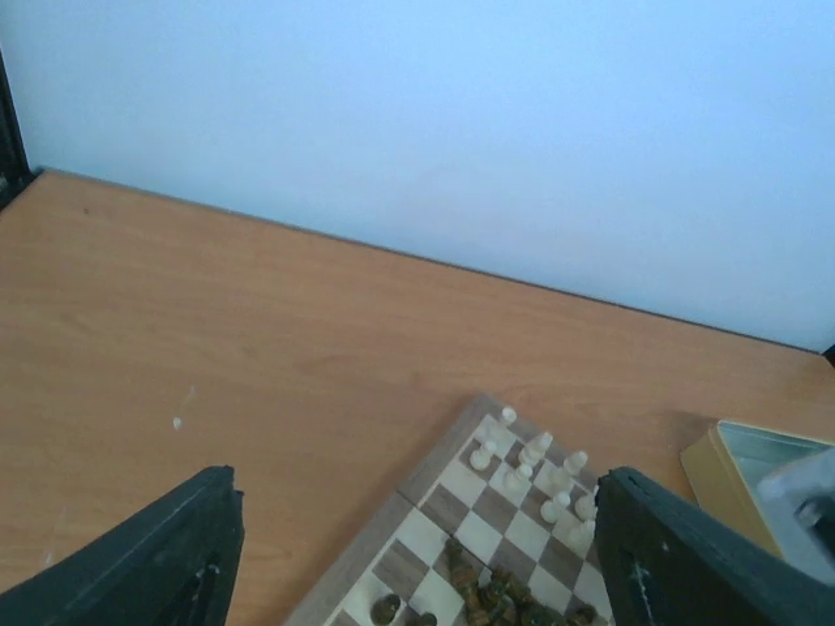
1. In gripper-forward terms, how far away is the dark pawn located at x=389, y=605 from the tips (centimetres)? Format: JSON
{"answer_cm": 14}
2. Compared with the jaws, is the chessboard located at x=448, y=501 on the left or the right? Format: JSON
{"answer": "right"}
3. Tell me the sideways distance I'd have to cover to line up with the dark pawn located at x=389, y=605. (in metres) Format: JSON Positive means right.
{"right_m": -0.02}
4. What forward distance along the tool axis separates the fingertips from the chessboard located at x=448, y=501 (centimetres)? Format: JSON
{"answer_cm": 22}
